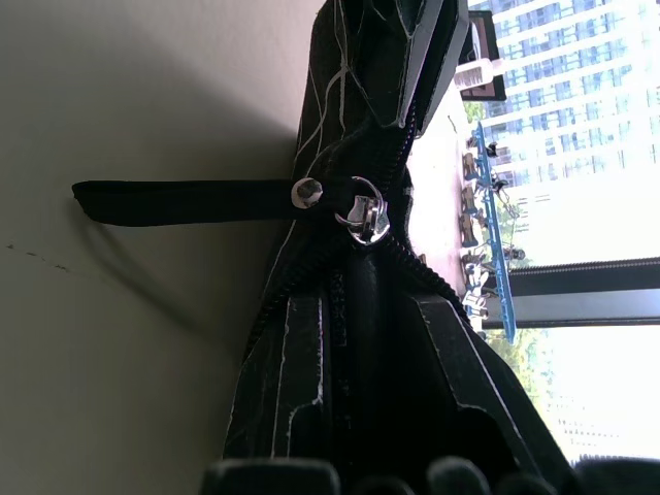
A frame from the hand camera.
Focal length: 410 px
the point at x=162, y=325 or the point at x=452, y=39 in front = The point at x=452, y=39
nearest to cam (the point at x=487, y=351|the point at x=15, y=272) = The point at x=487, y=351
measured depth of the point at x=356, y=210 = 8.0 cm
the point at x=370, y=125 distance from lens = 8.4 cm
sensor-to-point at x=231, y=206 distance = 8.1 cm
